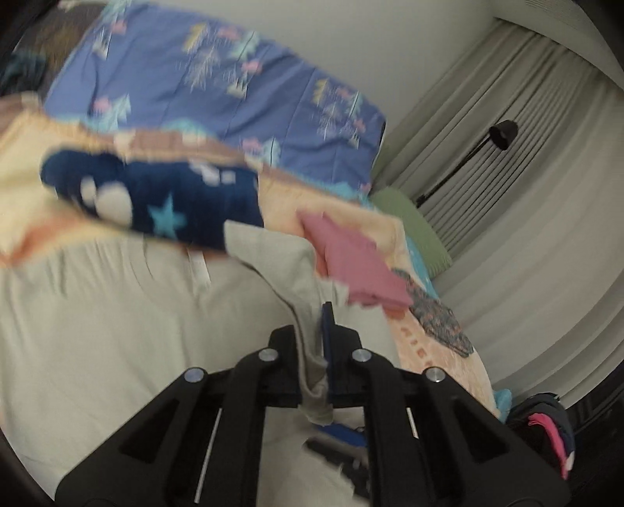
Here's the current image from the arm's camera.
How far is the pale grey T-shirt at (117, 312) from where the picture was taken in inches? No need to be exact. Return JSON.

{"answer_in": 7}

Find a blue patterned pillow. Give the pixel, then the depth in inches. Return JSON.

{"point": [218, 97], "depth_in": 27}

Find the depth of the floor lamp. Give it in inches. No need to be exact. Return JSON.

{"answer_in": 41}

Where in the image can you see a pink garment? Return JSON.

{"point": [350, 261]}

